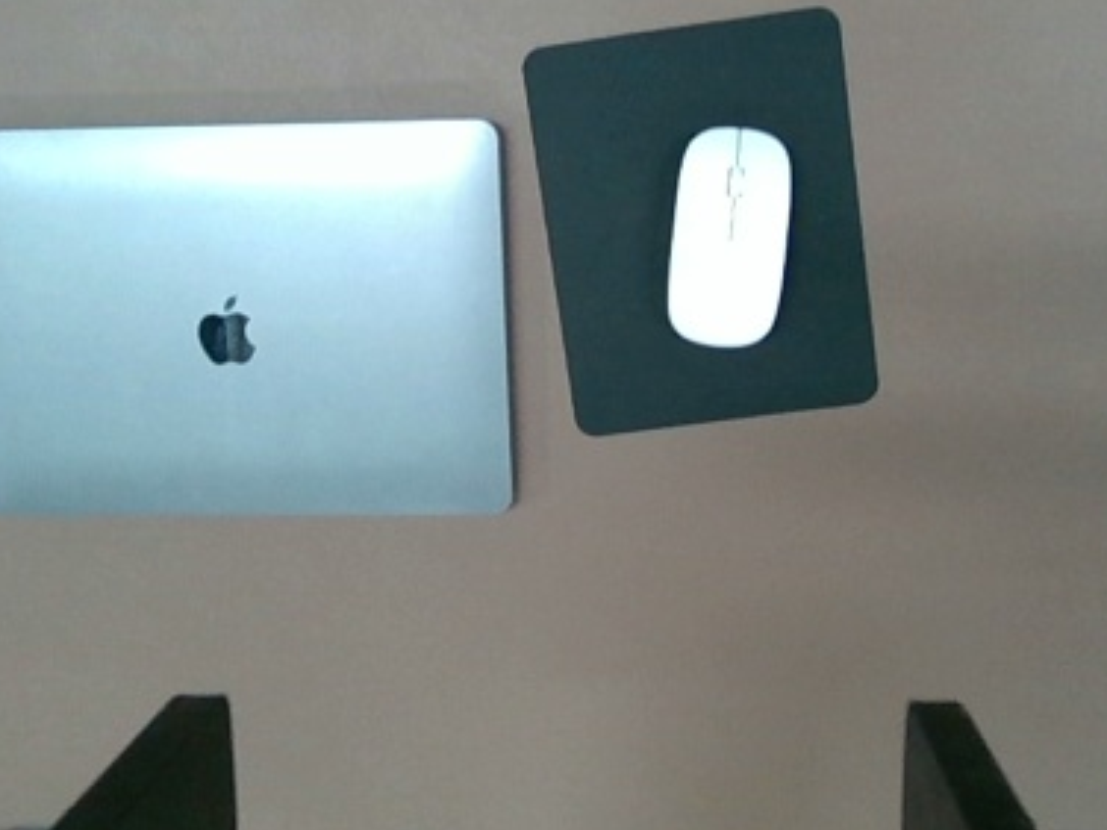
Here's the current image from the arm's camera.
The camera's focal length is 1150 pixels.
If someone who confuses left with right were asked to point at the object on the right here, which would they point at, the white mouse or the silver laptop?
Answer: The silver laptop
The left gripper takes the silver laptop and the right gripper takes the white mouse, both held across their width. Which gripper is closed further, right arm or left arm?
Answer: Right arm
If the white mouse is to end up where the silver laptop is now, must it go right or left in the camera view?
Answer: Left
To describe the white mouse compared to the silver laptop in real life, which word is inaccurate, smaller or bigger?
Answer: Bigger
